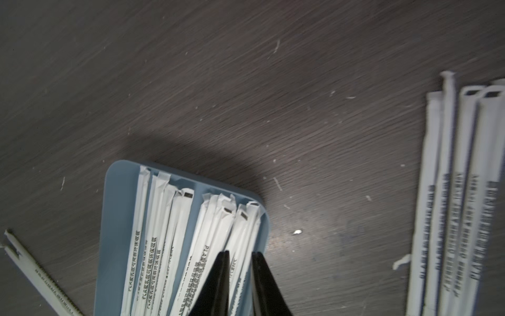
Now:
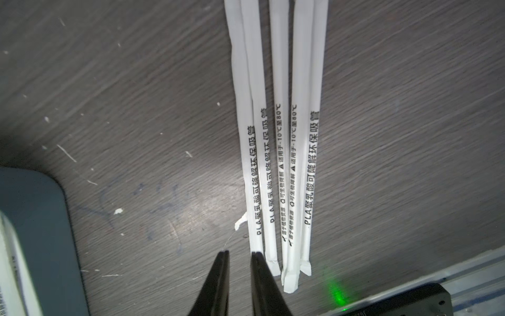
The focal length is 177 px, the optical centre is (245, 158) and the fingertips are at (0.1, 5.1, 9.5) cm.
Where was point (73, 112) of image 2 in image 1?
[293, 158]
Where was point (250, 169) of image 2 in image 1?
[424, 218]
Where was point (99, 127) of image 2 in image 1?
[307, 170]
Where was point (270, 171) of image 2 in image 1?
[444, 222]
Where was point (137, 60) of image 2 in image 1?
[349, 132]
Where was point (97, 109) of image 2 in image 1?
[311, 158]
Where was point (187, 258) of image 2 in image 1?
[341, 285]
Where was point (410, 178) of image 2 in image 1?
out of view
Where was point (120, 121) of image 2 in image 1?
[323, 168]
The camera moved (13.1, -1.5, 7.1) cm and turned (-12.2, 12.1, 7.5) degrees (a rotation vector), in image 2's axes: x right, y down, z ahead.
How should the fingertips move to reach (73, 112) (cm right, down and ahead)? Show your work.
In image 1: (293, 158)
Lens distortion: small
With the camera's turn undone = (293, 158) rotated by (12.2, -12.1, -7.5) degrees = (252, 116)
Disparity in x = 252 − 73 = 179 px
Pixels from centre = 252 − 245 = 7 px
Depth = (focal length × move right − pixels from centre × move ahead) ÷ disparity = (177 × 13.1 − 7 × 7.1) ÷ 179 = (2318.7 − 49.7) ÷ 179 = 2269 ÷ 179 = 12.7 cm
Right of the camera ≈ -12.4 cm
Down from the camera ≈ -3.1 cm
Offset = (right, down, depth) − fingertips = (-12.4, -3.1, 12.7) − (0.1, 5.1, 9.5) = (-12.5, -8.2, 3.2) cm
Is that point where the fingertips would close? no
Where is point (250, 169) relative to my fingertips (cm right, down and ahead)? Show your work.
In image 1: (424, 218)
Lens distortion: small
With the camera's turn undone = (424, 218) rotated by (12.2, -12.1, -7.5) degrees = (360, 155)
Disparity in x = 360 − 250 = 110 px
Pixels from centre = 360 − 245 = 115 px
Depth = (focal length × move right − pixels from centre × move ahead) ÷ disparity = (177 × 13.1 − 115 × 7.1) ÷ 110 = (2318.7 − 816.5) ÷ 110 = 1502.2 ÷ 110 = 13.7 cm
Right of the camera = (x − centre x) × depth ÷ focal length = (250 − 245) × 13.7 ÷ 177 = 0.4 cm
Down from the camera = (y − centre y) × depth ÷ focal length = (169 − 158) × 13.7 ÷ 177 = 0.9 cm
Offset = (right, down, depth) − fingertips = (0.4, 0.9, 13.7) − (0.1, 5.1, 9.5) = (0.3, -4.2, 4.2) cm
Is that point where the fingertips would close? no
